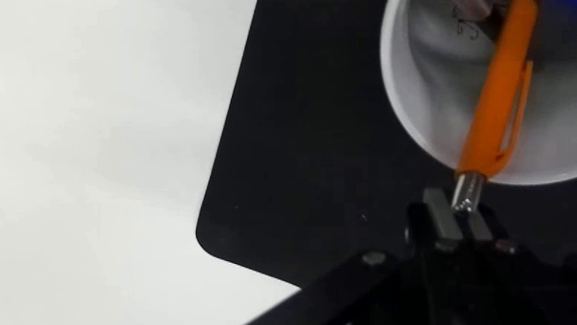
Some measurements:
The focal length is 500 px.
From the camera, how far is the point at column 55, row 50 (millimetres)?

284 millimetres

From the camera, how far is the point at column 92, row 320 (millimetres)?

405 millimetres

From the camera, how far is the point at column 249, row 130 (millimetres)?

284 millimetres

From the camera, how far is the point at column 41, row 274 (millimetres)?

386 millimetres

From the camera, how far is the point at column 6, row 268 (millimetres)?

390 millimetres

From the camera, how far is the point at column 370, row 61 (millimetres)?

247 millimetres

